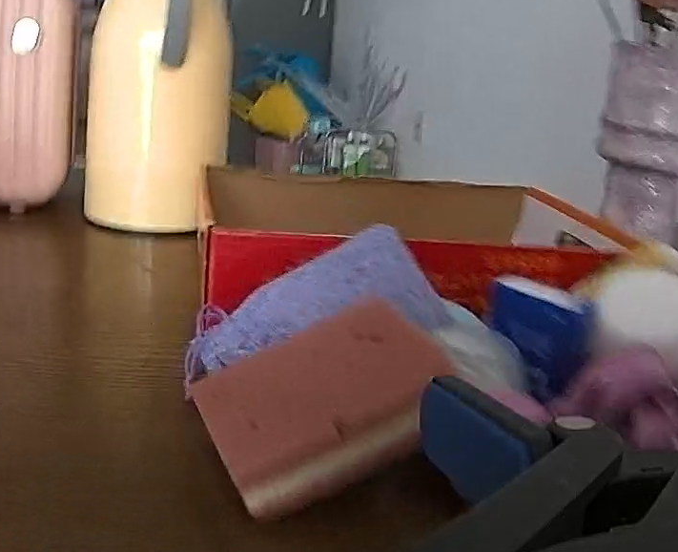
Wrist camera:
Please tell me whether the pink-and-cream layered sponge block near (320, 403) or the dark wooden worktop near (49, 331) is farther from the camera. the dark wooden worktop
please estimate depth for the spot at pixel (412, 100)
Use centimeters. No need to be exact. around 227 centimeters
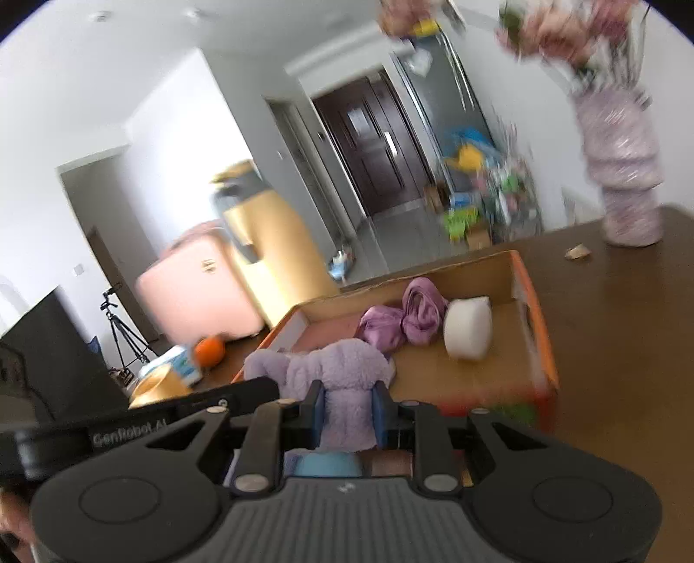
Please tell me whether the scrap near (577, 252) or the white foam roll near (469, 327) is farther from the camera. the scrap
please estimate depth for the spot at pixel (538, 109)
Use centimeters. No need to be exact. around 101 centimeters
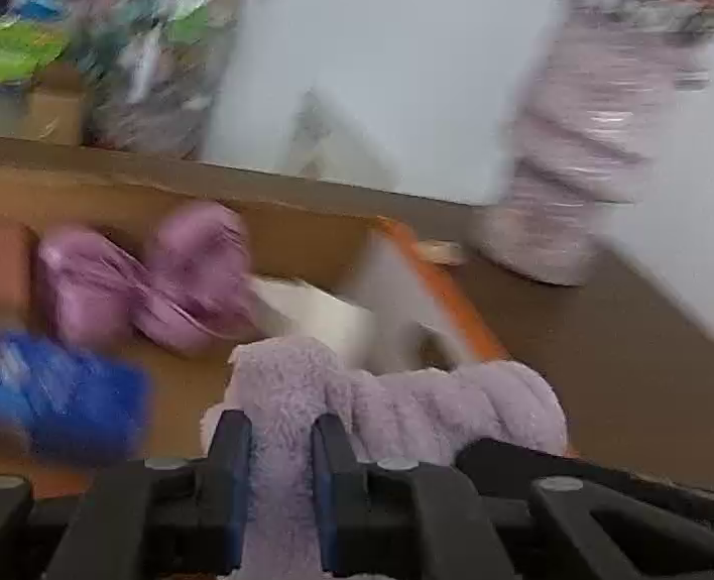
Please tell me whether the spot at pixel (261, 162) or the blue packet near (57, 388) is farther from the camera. the spot at pixel (261, 162)
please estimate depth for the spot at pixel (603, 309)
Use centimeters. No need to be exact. around 67 centimeters
